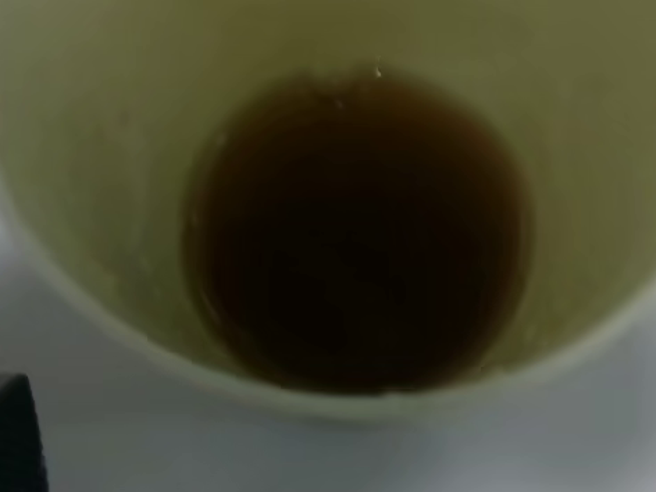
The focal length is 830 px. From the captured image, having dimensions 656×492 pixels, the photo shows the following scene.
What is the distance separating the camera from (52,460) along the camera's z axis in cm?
15.8

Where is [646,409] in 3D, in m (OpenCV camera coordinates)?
(0.061, 0.031, 0.160)

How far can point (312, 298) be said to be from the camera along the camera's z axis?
0.544 feet

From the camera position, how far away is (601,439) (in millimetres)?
158

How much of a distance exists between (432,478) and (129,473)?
2.20 inches

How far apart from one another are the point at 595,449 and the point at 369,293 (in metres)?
0.052

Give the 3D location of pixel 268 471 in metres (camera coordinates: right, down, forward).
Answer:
(-0.011, 0.042, 0.157)

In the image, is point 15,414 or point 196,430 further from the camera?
point 196,430

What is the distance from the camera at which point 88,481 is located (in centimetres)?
15.6

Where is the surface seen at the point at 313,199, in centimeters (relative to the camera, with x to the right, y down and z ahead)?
(-0.3, -0.9, 17.0)

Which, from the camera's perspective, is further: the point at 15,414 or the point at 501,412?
the point at 501,412

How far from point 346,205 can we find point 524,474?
63 mm

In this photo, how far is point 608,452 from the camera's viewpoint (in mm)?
158

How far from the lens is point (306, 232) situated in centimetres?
16.9

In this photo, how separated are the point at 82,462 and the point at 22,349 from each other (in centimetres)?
2.5

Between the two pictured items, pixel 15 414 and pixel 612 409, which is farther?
pixel 612 409

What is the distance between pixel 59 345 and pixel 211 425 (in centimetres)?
3.4

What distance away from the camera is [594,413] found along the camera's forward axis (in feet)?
0.525

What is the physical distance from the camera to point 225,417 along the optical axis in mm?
160

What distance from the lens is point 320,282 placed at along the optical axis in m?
0.167

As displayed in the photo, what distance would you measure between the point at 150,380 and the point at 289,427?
0.092 ft
